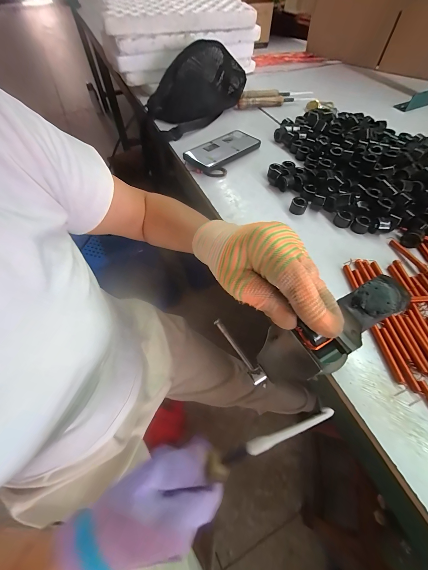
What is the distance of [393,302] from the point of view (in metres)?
0.211

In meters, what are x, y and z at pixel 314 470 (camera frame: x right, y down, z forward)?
(0.323, 0.594, 0.743)

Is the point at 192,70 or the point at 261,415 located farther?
the point at 261,415

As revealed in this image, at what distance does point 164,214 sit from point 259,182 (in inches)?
8.76

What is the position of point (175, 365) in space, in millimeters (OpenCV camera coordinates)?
(-81, 169, 490)

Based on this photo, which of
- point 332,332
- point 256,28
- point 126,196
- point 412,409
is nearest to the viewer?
point 332,332

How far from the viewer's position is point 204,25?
23.60 inches

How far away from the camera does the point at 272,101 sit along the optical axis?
0.618 m

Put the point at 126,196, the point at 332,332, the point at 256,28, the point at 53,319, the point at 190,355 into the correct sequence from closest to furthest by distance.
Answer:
the point at 332,332 → the point at 53,319 → the point at 126,196 → the point at 190,355 → the point at 256,28

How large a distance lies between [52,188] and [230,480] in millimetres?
951

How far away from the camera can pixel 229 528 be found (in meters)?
0.699

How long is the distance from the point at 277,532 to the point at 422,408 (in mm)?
779

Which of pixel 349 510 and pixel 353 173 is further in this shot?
pixel 349 510

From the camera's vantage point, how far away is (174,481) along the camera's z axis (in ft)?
0.600

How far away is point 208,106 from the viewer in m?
0.561

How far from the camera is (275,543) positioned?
69.0cm

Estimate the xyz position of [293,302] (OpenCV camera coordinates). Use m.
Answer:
(0.059, 0.013, 0.171)

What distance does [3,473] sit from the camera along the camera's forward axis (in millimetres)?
185

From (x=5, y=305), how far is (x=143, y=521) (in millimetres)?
188

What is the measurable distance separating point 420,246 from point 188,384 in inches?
19.97

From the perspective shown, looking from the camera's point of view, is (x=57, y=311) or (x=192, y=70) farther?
(x=192, y=70)

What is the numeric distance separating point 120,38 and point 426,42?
2.858 ft

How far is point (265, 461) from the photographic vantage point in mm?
813
